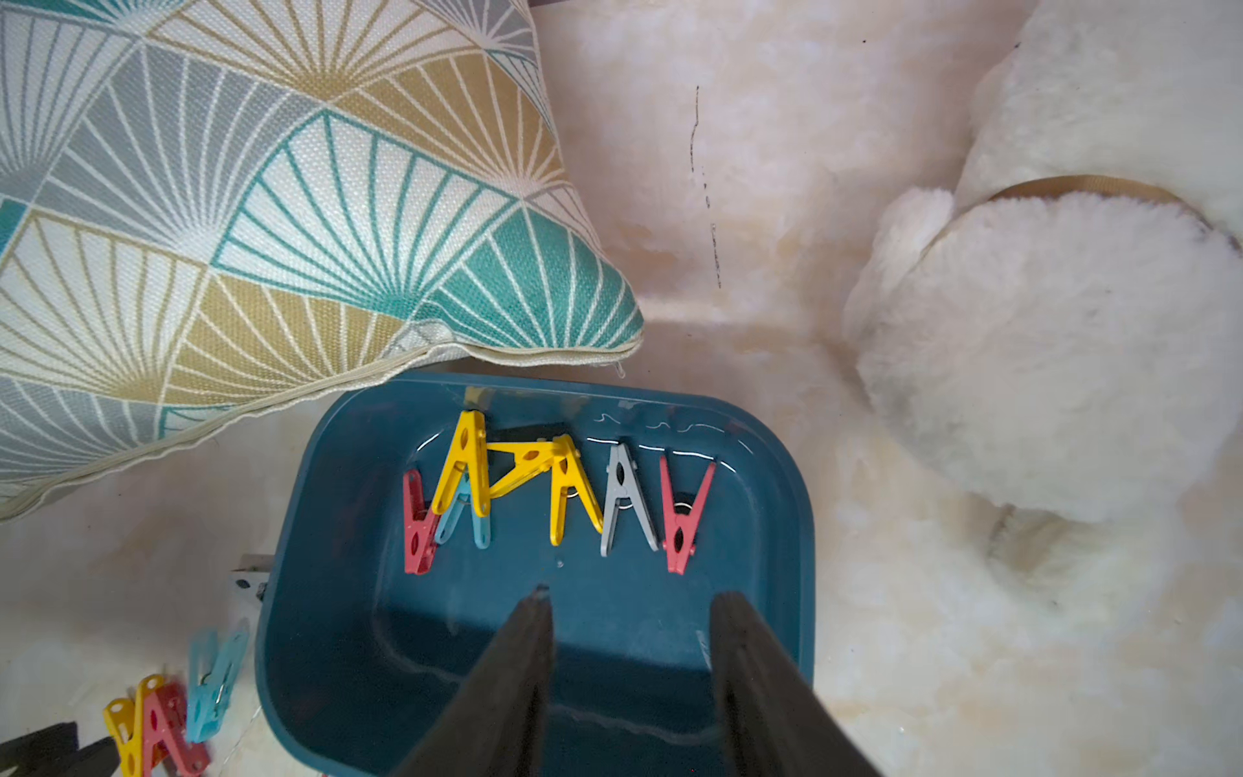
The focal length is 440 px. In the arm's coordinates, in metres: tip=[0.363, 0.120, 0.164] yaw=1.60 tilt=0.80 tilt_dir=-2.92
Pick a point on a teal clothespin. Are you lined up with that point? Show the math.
Teal clothespin: at (459, 506)
Where the gripper would land if lowered vertically: (678, 576)
Offset right in the image ≈ -0.131 m
Offset up in the image ≈ 0.033 m
Image right, in the arm's axes = (cos(yaw), sin(yaw)) = (cos(1.60), sin(1.60)) = (-0.029, 1.000)
Image up, in the arm's axes = (-sin(yaw), cos(yaw)) = (-1.000, -0.029)
Move = offset right × image right + offset up × image up = -0.131 × (-0.029, 1.000) + 0.033 × (-1.000, -0.029) = (-0.029, -0.132) m
Target = tip + move = (0.363, 0.120) + (-0.029, -0.132) = (0.334, -0.012) m
Distance to move = √((-0.029)² + (-0.132)²) = 0.135 m
Lined up (within 0.02 m)? 0.135 ≥ 0.02, so no
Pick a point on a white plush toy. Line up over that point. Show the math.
White plush toy: at (1046, 309)
Where the gripper would land if lowered vertically: (678, 576)
Offset right in the image ≈ 0.130 m
Offset up in the image ≈ 0.085 m
Image right, in the arm's axes = (cos(yaw), sin(yaw)) = (cos(1.60), sin(1.60)) = (-0.029, 1.000)
Image up, in the arm's axes = (-sin(yaw), cos(yaw)) = (-1.000, -0.029)
Move = offset right × image right + offset up × image up = 0.130 × (-0.029, 1.000) + 0.085 × (-1.000, -0.029) = (-0.089, 0.128) m
Target = tip + move = (0.363, 0.120) + (-0.089, 0.128) = (0.274, 0.248) m
Distance to move = √((-0.089)² + 0.128²) = 0.156 m
Already lined up (within 0.02 m)? 0.156 ≥ 0.02, so no
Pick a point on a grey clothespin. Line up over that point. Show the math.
Grey clothespin: at (623, 484)
Where the gripper would land if lowered vertically: (678, 576)
Offset right in the image ≈ -0.029 m
Offset up in the image ≈ 0.044 m
Image right, in the arm's axes = (cos(yaw), sin(yaw)) = (cos(1.60), sin(1.60)) = (-0.029, 1.000)
Image up, in the arm's axes = (-sin(yaw), cos(yaw)) = (-1.000, -0.029)
Move = offset right × image right + offset up × image up = -0.029 × (-0.029, 1.000) + 0.044 × (-1.000, -0.029) = (-0.043, -0.030) m
Target = tip + move = (0.363, 0.120) + (-0.043, -0.030) = (0.320, 0.090) m
Distance to move = √((-0.043)² + (-0.030)²) = 0.052 m
Already lined up (within 0.02 m)? 0.052 ≥ 0.02, so no
